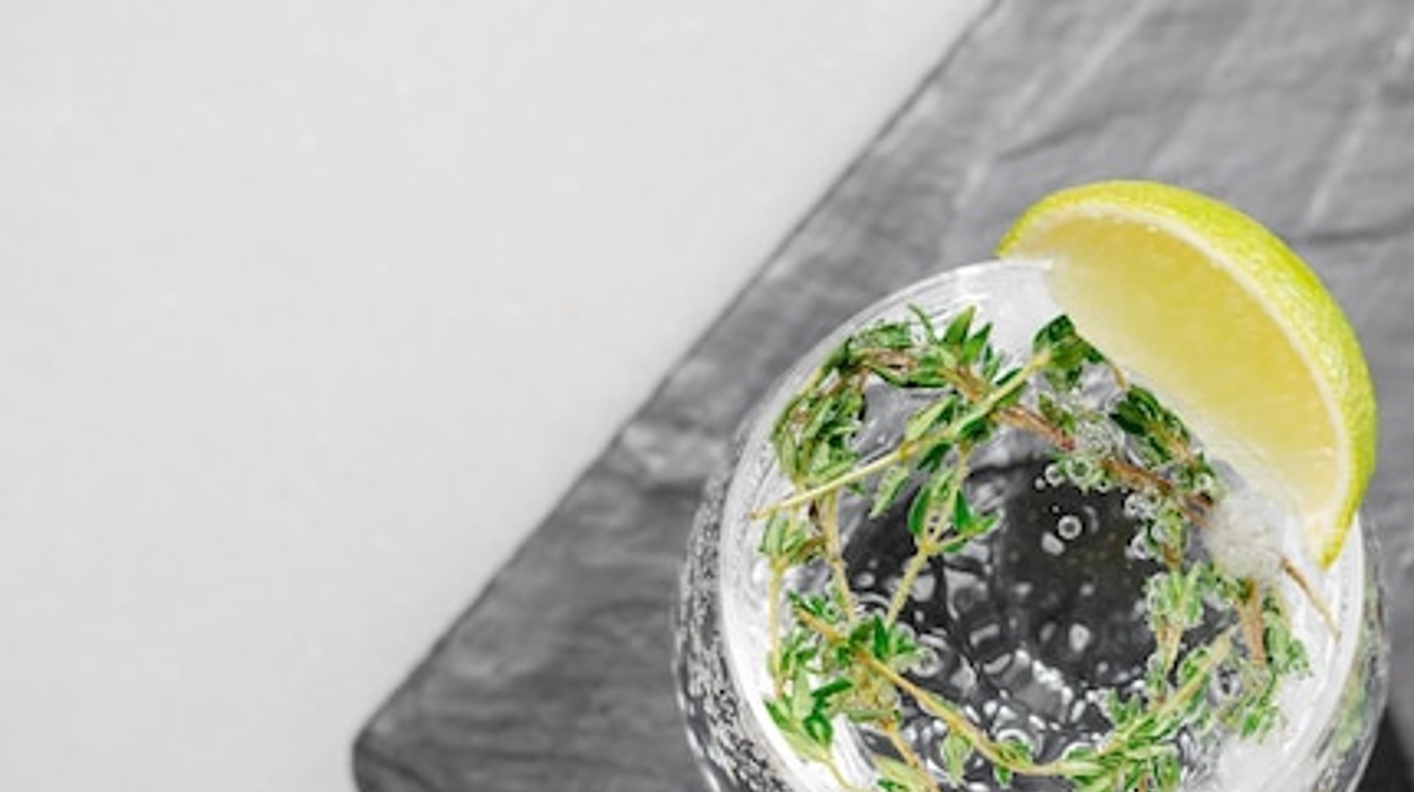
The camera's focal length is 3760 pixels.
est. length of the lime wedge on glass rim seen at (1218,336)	5.0 cm.
